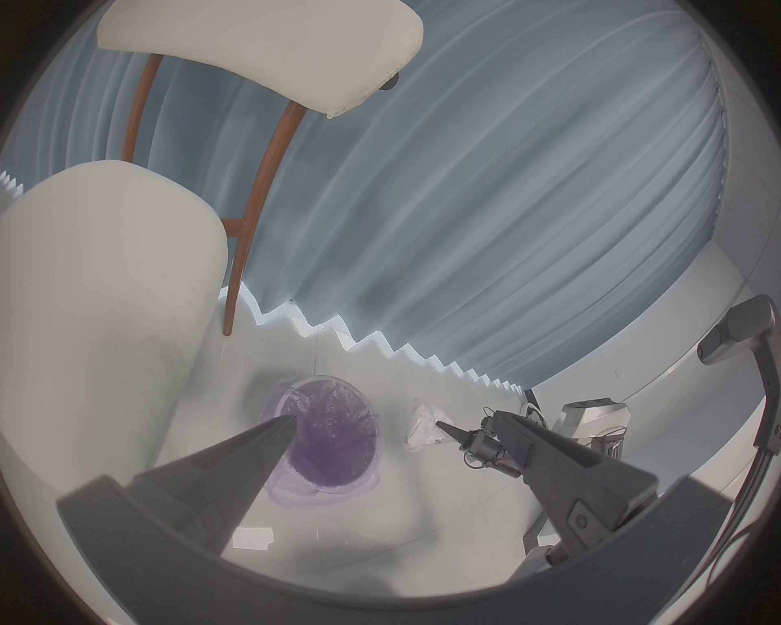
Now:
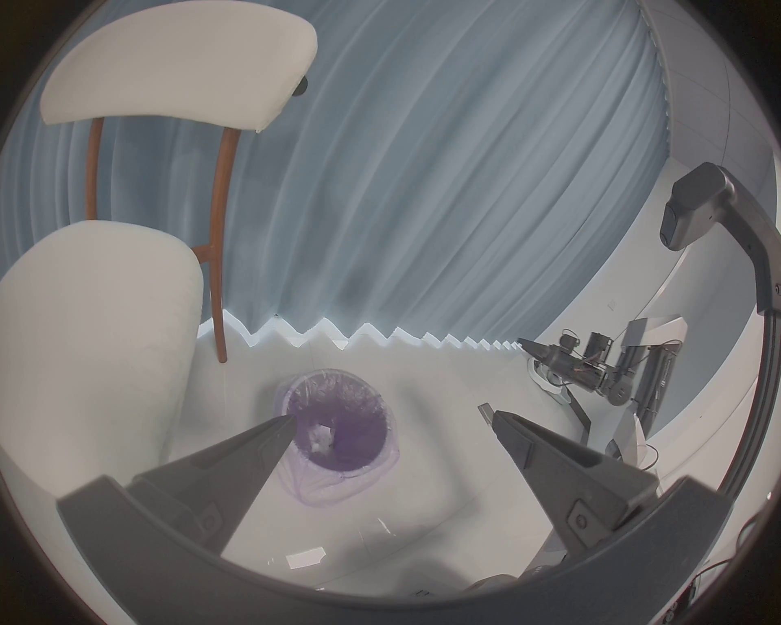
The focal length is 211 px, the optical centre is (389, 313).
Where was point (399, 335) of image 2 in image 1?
[406, 351]
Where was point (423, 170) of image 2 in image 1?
[478, 199]
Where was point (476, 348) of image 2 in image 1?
[476, 381]
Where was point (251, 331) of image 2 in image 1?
[263, 310]
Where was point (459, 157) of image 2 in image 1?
[518, 196]
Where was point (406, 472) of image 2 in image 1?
[378, 490]
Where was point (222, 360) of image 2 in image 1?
[226, 332]
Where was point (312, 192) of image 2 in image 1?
[362, 191]
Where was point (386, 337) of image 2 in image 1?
[393, 349]
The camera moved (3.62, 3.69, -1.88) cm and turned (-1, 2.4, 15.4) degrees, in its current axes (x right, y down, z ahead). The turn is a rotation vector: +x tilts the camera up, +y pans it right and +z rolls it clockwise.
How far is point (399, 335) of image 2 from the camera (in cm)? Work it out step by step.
In image 1: (406, 351)
Lens distortion: small
Without the rotation = (406, 351) rotated by (1, -2.4, -15.4) degrees = (406, 342)
Shift in x = 406 - 399 = 7 px, too small to triangulate
Estimated depth ≈ 114.5 cm
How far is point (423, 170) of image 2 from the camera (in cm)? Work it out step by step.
In image 1: (478, 199)
Lens distortion: too large to triangulate
Estimated depth ≈ 55.3 cm
